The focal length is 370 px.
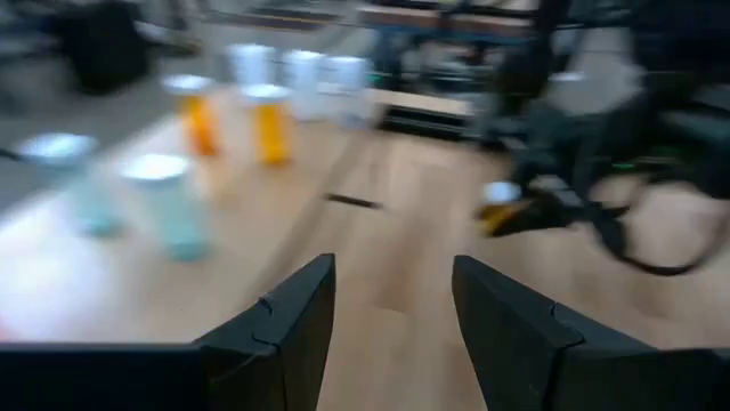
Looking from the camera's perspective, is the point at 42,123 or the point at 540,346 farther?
the point at 42,123

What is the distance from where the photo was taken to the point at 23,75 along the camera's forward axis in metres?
3.052

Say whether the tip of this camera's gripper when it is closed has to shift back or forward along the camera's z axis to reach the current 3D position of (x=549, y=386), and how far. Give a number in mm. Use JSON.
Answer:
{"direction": "back", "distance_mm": 47}

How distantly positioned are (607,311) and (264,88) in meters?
0.393

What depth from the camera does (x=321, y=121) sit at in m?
0.375

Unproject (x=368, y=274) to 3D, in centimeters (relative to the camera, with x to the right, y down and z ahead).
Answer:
(0.2, 7.3, 41.1)

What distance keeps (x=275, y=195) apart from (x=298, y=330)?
222 millimetres

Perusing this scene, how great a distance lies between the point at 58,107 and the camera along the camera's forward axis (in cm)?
263.9

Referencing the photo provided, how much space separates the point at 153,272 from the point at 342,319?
19.4 centimetres

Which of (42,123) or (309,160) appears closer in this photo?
(309,160)

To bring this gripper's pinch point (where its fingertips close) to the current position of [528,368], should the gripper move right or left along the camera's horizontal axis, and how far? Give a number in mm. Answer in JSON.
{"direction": "right", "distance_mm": 20}

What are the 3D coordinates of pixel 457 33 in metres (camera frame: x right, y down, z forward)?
(0.376, -0.726, 1.526)

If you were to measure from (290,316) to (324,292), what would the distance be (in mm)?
17

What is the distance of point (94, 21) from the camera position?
2.546m

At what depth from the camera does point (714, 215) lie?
50.3cm

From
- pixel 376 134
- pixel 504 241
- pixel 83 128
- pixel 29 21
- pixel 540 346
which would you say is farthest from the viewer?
pixel 29 21

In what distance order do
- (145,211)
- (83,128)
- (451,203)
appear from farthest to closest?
(83,128), (451,203), (145,211)

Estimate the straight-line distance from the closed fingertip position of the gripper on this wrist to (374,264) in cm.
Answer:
31.7

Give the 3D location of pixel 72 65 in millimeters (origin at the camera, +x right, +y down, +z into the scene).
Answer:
(-2168, -1050, 2684)

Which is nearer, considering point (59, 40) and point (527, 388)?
point (527, 388)

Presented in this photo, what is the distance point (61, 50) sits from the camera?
2615mm

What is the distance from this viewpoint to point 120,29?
2.747m

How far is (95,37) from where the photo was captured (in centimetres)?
258.4

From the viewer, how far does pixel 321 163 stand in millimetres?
313

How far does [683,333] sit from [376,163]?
423 mm

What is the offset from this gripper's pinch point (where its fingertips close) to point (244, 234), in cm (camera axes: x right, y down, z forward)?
(-9.1, -0.2, 13.3)

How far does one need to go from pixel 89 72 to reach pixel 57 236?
325.5 cm
